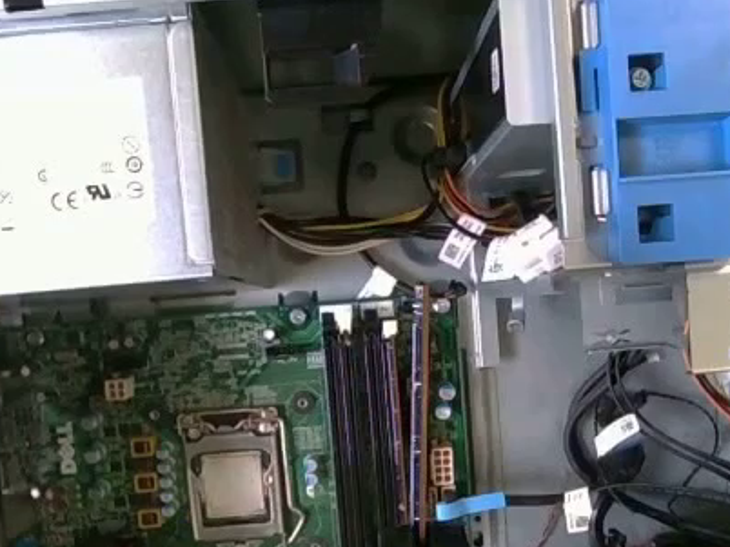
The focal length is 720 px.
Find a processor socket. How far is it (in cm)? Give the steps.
Location: (233, 447)
Edges: (231, 409), (250, 539)
Size in pixels = sqrt((250 - 231)**2 + (539 - 409)**2) = 131 px
Actual size ~ 6.6 cm
Distance = focal length * actual size / size in pixels = 720 * 6.6 / 131 = 36.3 cm
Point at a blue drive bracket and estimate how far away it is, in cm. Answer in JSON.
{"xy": [661, 104], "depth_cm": 20.5}
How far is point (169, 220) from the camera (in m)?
0.216
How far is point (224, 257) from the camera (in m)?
0.236
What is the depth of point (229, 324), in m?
0.361
